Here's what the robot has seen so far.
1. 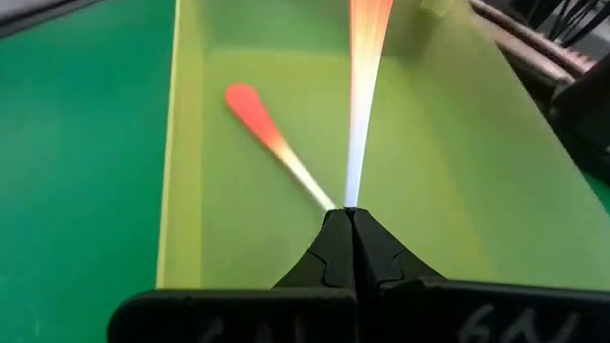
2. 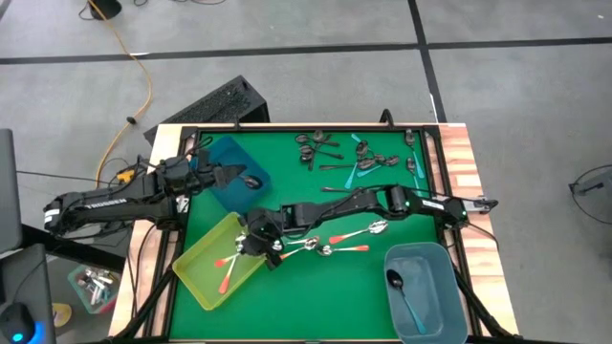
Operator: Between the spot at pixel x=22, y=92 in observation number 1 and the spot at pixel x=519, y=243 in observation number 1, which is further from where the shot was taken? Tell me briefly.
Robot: The spot at pixel x=22, y=92 in observation number 1, I'd say.
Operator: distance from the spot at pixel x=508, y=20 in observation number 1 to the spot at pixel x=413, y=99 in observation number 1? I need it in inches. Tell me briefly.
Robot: It comes to 7.3 inches.
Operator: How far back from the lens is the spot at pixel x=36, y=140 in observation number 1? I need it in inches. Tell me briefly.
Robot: Depth: 7.2 inches.
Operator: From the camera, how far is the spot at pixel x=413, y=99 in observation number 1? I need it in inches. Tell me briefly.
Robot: Looks like 9.7 inches.
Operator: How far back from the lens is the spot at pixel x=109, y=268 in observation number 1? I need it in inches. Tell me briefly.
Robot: That's 6.0 inches.
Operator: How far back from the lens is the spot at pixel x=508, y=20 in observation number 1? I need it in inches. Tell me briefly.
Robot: It's about 13.0 inches away.
